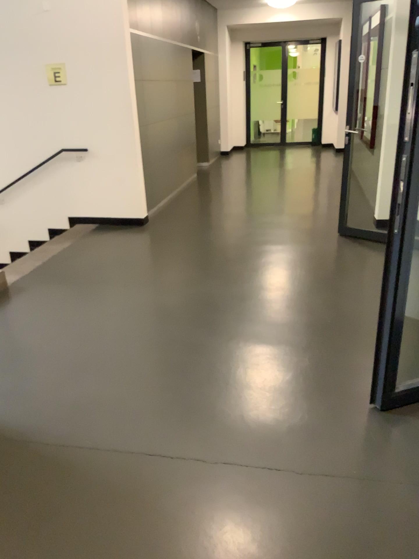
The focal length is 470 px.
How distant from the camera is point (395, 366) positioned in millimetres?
2195

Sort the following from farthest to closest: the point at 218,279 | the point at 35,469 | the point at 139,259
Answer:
the point at 139,259 → the point at 218,279 → the point at 35,469

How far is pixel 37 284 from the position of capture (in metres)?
4.00

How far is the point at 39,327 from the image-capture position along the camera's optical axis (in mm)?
3229

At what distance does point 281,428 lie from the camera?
216 centimetres

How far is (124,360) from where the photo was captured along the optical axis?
9.14 feet

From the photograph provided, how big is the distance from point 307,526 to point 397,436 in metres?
0.66

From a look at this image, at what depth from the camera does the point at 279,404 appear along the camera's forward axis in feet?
7.66

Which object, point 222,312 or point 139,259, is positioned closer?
point 222,312

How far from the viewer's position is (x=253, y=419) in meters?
2.23

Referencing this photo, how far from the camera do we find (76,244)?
16.2 feet

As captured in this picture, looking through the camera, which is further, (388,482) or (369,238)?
(369,238)

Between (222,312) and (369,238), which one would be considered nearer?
(222,312)

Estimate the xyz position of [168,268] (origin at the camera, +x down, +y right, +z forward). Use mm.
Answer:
(-43, -366, 4211)

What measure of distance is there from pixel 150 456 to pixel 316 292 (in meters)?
2.01

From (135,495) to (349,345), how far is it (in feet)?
5.26

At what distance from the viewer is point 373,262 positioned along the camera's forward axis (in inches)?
164

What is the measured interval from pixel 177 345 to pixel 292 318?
0.83 metres

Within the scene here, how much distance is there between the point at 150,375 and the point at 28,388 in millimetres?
662

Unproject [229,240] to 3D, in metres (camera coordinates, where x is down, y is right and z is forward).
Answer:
(-0.35, 0.22, 4.92)

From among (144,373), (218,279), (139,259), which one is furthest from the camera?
(139,259)

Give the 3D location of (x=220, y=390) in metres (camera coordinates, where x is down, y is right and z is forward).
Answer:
(0.62, 0.06, 2.46)

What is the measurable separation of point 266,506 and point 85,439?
884 millimetres
